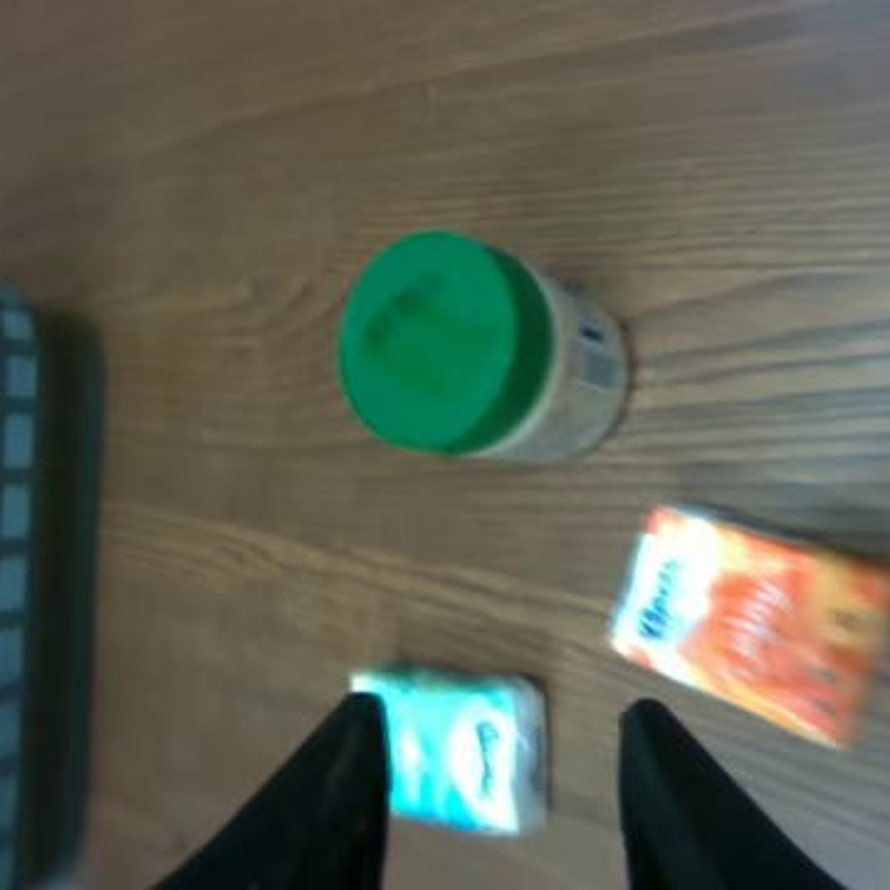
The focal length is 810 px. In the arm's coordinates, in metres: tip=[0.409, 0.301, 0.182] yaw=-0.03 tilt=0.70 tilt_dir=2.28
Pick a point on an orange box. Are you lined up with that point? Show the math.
Orange box: at (752, 619)
Where the gripper would land if it went straight down: (787, 597)
Error right in the image ≈ -0.010 m
Error up in the image ≈ -0.006 m
Image right, in the arm's axes = (cos(yaw), sin(yaw)) = (cos(-0.03), sin(-0.03)) = (1.000, -0.030)
Image up, in the arm's axes = (-sin(yaw), cos(yaw)) = (0.030, 1.000)
Move = error right × image right + error up × image up = -0.010 × (1.000, -0.030) + (-0.006) × (0.030, 1.000) = (-0.010, -0.006) m
New position = tip + move = (0.409, 0.301) + (-0.010, -0.006) = (0.399, 0.295) m
Length of the move = √((-0.010)² + (-0.006)²) = 0.012 m
Lined up (within 0.02 m)? 0.012 < 0.02, so yes
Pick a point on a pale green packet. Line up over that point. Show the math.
Pale green packet: at (466, 720)
Where the gripper would land if it went straight down: (787, 597)
Error right in the image ≈ -0.112 m
Error up in the image ≈ -0.050 m
Image right, in the arm's axes = (cos(yaw), sin(yaw)) = (cos(-0.03), sin(-0.03)) = (1.000, -0.030)
Image up, in the arm's axes = (-sin(yaw), cos(yaw)) = (0.030, 1.000)
Move = error right × image right + error up × image up = -0.112 × (1.000, -0.030) + (-0.050) × (0.030, 1.000) = (-0.114, -0.047) m
New position = tip + move = (0.409, 0.301) + (-0.114, -0.047) = (0.295, 0.254) m
Length of the move = √((-0.114)² + (-0.047)²) = 0.123 m
Lined up before the move (within 0.02 m)? 0.123 ≥ 0.02, so no
